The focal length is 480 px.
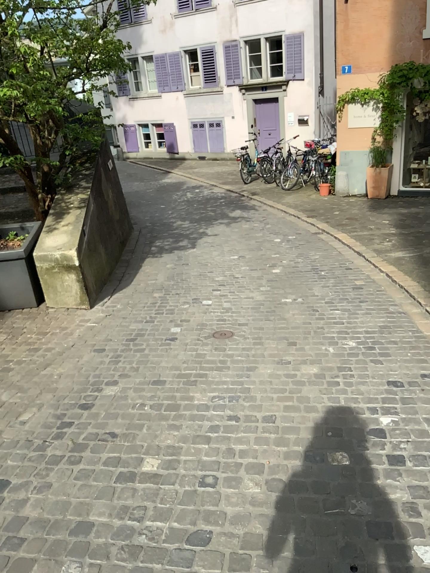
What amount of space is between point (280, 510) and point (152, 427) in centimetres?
91

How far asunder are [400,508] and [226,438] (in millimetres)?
892

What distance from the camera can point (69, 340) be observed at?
3877 millimetres

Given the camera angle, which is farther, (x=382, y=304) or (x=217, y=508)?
(x=382, y=304)

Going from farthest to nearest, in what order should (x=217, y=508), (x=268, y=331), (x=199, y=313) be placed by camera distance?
(x=199, y=313) > (x=268, y=331) > (x=217, y=508)

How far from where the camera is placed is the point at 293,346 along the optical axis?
3521 millimetres

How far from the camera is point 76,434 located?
264 cm

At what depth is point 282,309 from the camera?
430cm

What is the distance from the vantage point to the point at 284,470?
7.34ft

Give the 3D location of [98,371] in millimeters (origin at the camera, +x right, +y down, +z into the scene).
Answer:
(-803, 636, 3336)

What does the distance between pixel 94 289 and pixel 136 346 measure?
1.24m

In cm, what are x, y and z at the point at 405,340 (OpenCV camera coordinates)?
(141, 44, 352)

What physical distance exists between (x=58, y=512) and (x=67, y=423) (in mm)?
705

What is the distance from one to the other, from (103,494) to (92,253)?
3.03 meters

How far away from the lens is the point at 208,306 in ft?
14.6

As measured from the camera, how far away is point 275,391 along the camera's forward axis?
2922mm

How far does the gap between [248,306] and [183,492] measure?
2402 mm

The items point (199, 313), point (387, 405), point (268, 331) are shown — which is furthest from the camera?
point (199, 313)

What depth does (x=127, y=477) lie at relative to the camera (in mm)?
2277

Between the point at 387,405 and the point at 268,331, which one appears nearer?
the point at 387,405

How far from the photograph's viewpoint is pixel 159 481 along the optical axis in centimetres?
223

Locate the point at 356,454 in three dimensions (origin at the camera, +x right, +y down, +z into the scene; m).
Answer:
(0.68, 0.84, 2.30)
